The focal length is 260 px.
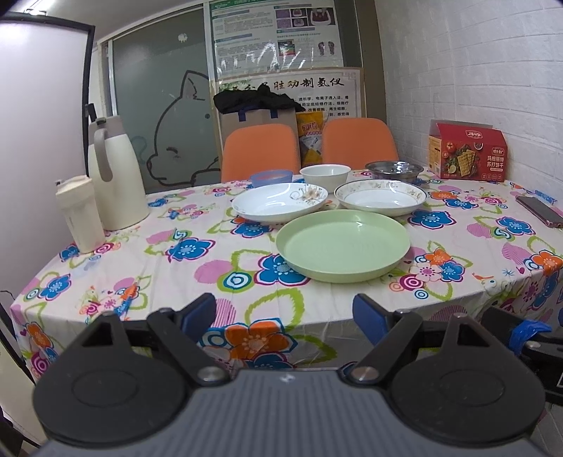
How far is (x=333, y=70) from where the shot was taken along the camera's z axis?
1374mm

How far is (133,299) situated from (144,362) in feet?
0.909

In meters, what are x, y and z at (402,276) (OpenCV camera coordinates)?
(0.128, 0.049, 0.280)

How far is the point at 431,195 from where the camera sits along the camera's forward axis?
51.4cm

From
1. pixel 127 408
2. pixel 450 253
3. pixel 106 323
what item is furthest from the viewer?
pixel 450 253

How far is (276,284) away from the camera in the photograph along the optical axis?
0.296 metres

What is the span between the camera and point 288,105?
4.346ft

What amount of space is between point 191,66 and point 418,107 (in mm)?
1389

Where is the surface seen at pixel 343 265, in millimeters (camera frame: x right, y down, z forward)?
(65, 38, 316)

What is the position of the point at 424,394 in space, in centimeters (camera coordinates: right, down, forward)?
(3.2, 3.8, 4.8)

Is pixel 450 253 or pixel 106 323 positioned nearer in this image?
pixel 106 323

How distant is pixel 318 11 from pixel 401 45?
1.946 feet

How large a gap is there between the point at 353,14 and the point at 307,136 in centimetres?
91.9

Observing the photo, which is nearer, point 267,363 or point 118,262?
point 267,363

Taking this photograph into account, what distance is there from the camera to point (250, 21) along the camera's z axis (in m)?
1.226

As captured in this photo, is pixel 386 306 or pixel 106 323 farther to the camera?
pixel 386 306

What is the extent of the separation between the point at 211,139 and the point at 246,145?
2.008ft

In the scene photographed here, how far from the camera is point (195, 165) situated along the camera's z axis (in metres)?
1.676

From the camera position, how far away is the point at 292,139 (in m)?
1.108

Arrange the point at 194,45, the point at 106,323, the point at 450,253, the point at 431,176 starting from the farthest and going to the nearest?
the point at 194,45, the point at 431,176, the point at 450,253, the point at 106,323

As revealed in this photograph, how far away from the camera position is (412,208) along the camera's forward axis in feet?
1.286

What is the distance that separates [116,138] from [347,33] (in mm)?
1511

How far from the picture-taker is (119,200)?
0.488 m
